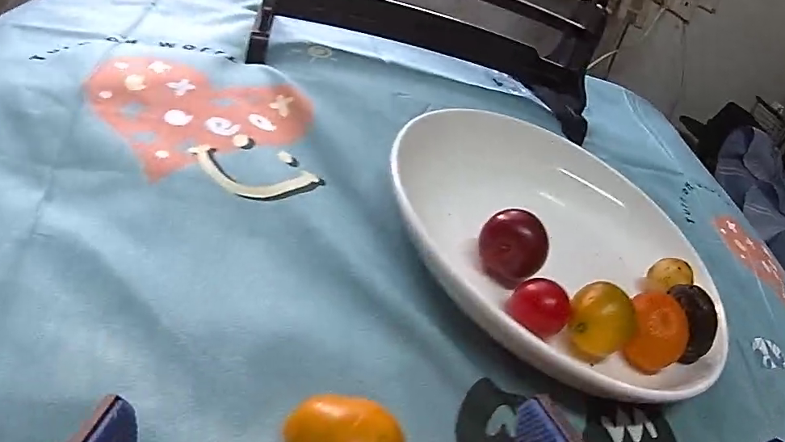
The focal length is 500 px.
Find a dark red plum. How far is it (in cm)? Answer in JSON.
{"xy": [514, 246], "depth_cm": 24.3}
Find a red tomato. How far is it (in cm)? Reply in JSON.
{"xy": [539, 305], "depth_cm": 22.1}
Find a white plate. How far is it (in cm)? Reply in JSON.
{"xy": [454, 176], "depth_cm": 32.6}
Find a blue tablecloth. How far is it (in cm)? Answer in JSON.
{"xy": [2, 313], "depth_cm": 17.3}
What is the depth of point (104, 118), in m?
0.275
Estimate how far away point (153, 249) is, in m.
0.221
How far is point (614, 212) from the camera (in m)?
0.351
